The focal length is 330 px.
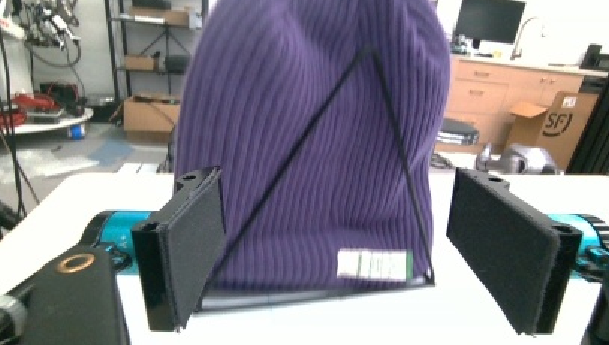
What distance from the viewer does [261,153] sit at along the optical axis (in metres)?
0.189

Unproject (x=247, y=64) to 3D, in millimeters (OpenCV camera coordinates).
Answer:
(-28, -53, 160)

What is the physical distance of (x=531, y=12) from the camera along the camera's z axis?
3.110 meters

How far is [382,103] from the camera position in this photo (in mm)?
207

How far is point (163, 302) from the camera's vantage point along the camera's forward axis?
70 mm

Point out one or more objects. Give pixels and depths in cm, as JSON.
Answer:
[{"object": "beanie", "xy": [317, 127], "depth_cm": 19.6}]

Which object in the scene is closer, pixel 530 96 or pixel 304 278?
pixel 304 278

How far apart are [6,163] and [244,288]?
7.567 feet

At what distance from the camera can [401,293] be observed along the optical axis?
25.7cm

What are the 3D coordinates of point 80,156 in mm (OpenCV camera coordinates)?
(-1431, -105, 2060)

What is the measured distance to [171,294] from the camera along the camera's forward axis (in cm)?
7.0

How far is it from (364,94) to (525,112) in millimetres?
3091

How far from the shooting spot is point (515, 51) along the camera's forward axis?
316.5 cm

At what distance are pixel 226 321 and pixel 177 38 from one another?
10.377 feet

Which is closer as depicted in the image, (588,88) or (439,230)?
(439,230)

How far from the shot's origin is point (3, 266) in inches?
10.14

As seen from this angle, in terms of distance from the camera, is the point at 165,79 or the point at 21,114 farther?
the point at 165,79

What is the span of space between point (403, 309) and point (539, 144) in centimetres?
303.4
